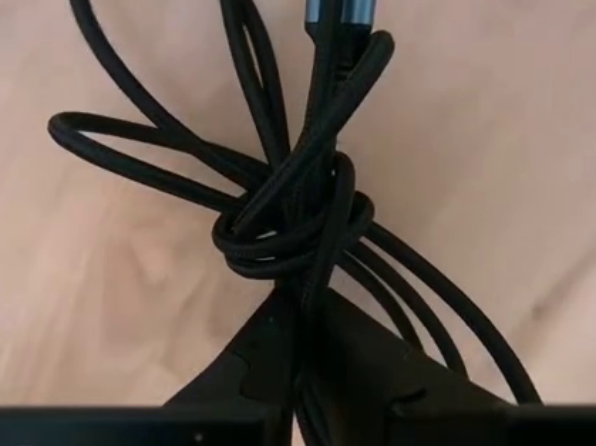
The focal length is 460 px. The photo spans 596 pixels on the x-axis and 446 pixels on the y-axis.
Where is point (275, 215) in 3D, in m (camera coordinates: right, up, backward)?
(-0.005, 0.002, -0.105)

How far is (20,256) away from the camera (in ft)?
0.43

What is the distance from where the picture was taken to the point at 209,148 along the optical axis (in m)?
0.12

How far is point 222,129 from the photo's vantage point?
0.13m

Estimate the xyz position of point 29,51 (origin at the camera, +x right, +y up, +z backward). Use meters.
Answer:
(-0.072, 0.046, -0.117)

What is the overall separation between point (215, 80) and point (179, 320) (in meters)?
0.07

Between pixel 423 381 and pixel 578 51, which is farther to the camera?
pixel 578 51

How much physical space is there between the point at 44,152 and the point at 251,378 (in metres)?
0.10

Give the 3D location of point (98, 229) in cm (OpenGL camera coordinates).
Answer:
(-5.9, -0.2, -13.3)

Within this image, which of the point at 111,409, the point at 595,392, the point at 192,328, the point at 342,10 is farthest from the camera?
the point at 595,392

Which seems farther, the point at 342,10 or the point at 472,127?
the point at 472,127

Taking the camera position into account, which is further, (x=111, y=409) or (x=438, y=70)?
(x=438, y=70)

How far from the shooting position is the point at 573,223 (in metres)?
0.15

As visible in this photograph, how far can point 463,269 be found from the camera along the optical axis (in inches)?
5.89

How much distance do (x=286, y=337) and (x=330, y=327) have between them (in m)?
0.01

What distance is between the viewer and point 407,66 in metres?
0.13

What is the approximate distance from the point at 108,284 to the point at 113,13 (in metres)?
0.08

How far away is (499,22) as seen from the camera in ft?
0.43

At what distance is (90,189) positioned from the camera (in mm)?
129

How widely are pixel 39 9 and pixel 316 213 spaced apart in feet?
0.29

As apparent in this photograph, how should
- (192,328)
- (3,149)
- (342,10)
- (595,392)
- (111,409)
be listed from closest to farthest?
(111,409) → (342,10) → (3,149) → (192,328) → (595,392)

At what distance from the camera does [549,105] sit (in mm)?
138

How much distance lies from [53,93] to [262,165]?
0.198 feet
